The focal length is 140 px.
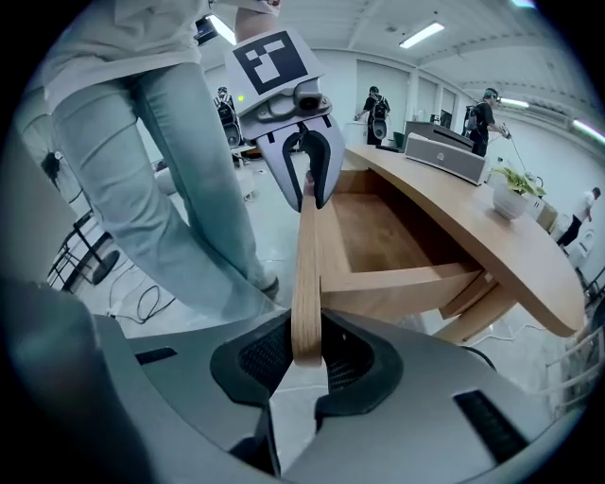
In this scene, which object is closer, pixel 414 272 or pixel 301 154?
pixel 414 272

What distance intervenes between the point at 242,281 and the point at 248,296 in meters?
0.04

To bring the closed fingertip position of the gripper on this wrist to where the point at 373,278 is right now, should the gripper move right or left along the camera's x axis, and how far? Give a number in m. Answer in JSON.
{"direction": "right", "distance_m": 0.060}

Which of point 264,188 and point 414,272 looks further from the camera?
point 264,188

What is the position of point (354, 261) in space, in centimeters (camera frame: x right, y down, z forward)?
(6.1, 2.7, 18.5)

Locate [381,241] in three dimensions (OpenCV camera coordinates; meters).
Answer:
(0.111, 0.001, 0.206)

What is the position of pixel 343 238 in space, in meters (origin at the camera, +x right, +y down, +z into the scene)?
(0.053, -0.004, 0.215)

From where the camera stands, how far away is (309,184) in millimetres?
198

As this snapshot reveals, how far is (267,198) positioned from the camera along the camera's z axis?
1.21 meters

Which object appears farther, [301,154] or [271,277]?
[301,154]

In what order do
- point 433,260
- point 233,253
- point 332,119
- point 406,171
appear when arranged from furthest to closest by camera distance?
point 233,253
point 406,171
point 433,260
point 332,119

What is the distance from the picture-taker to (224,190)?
0.27m

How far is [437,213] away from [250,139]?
0.22 metres

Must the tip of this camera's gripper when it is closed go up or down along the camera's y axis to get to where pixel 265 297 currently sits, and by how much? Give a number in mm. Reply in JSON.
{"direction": "down", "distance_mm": 121}

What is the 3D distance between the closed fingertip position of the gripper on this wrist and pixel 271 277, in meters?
0.48

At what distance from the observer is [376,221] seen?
24.6cm

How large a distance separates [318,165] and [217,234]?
0.27 metres

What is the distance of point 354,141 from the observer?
9.560 ft

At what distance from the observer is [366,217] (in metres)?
0.26

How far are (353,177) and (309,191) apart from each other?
22.5 centimetres

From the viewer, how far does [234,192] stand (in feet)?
0.98

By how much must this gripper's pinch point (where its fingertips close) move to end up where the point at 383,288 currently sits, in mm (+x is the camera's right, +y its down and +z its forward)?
(69, -13, 1)

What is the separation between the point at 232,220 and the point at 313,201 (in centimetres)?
24.1

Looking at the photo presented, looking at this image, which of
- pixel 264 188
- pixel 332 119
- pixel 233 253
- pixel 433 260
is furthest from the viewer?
pixel 264 188

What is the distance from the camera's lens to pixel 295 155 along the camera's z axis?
126.75 inches

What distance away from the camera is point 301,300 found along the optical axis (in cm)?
9.4

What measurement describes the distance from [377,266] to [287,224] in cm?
77.0
